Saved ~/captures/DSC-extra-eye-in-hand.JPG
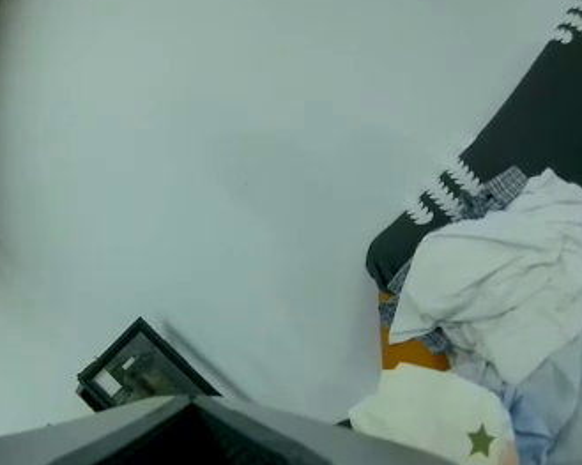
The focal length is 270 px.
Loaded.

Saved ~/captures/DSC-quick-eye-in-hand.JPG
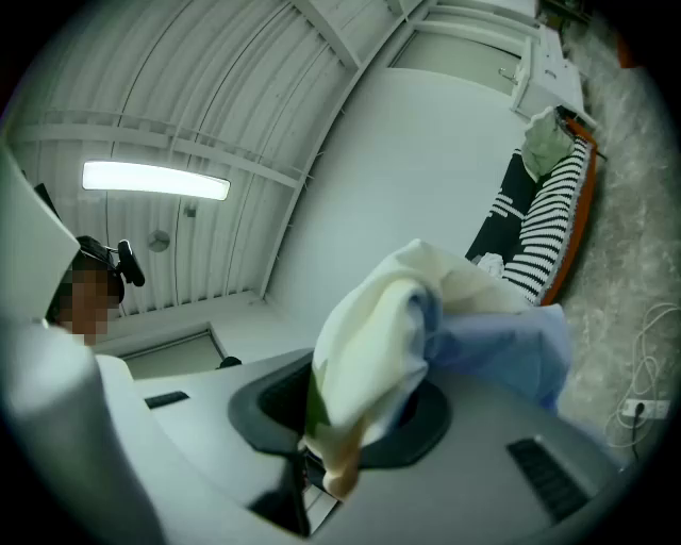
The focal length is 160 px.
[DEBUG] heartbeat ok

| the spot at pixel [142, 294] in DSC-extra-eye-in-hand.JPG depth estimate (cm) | 94.3 |
